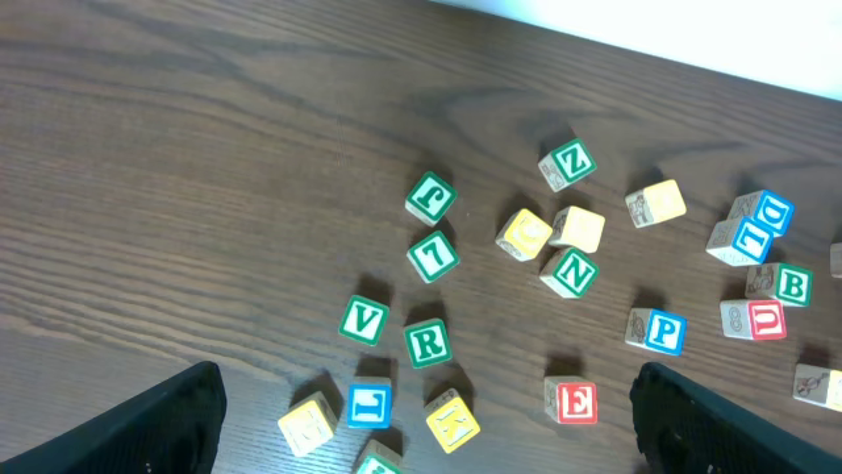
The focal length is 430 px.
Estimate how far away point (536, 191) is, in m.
0.374
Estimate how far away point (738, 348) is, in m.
0.367
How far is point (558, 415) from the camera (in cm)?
31.9
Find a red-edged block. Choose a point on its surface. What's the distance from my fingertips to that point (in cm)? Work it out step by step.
Where the fingertips would meet: pixel (419, 388), depth ≈ 9.5 cm
Red-edged block: pixel (767, 320), depth ≈ 34.0 cm
Ahead = object depth - fingertip depth = 34.0 - 9.5 = 24.5 cm
Right of the fingertips ≈ 27.8 cm
Down from the fingertips ≈ 3.3 cm
Straight-line distance = √(ahead² + right² + down²) = √(24.5² + 27.8² + 3.3²) = 37.2 cm
